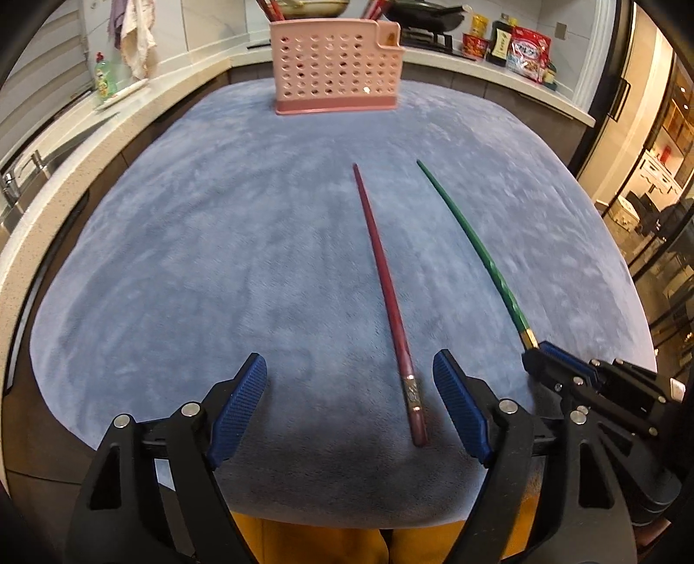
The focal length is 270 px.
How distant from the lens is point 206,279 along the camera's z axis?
17.1cm

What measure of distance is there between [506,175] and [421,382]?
27.5cm

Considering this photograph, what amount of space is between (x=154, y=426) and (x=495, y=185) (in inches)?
13.26

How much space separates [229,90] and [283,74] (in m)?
0.267

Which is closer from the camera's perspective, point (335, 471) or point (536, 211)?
point (335, 471)

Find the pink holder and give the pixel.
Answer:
[336, 70]

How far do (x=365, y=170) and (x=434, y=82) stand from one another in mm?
677

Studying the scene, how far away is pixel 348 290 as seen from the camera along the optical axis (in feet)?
0.566

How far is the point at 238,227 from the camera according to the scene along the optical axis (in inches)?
7.79

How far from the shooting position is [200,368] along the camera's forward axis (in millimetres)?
138

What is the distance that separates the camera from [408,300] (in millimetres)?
170

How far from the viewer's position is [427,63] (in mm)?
561

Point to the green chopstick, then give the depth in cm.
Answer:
(475, 241), 20.2 cm

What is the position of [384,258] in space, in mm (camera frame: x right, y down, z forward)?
(26, -16, 185)

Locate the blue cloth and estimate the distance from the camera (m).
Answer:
(216,242), 0.189 m

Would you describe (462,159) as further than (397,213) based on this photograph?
Yes

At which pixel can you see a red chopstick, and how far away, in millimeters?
(385, 295), 170 millimeters

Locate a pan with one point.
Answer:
(427, 17)

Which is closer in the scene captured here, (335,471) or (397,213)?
(335,471)

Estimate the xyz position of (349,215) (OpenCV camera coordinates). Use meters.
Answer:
(0.001, -0.052, 0.209)

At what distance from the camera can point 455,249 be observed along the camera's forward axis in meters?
0.197

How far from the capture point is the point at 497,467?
48mm
